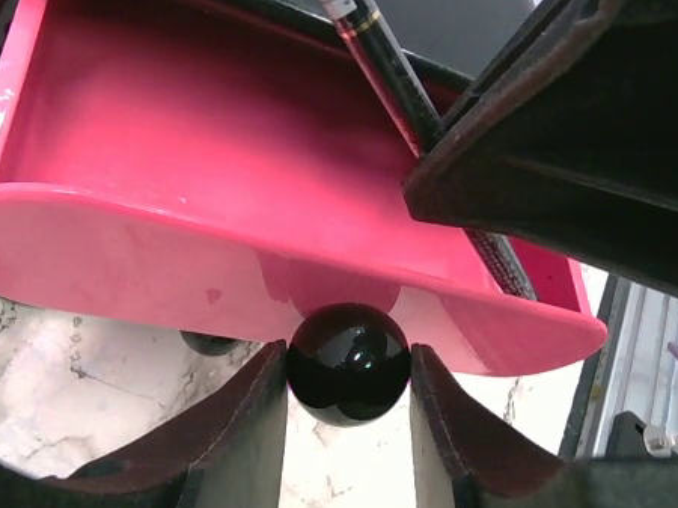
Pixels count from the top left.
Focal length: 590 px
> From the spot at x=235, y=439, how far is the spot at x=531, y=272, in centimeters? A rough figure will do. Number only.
14
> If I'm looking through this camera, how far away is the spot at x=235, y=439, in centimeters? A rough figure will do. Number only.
9
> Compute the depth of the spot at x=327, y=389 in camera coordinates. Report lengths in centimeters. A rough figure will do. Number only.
13
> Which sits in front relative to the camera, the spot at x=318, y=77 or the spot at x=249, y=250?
spot at x=249, y=250
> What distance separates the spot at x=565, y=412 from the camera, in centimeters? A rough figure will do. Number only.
40
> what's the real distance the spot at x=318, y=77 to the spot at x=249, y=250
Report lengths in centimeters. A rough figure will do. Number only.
11
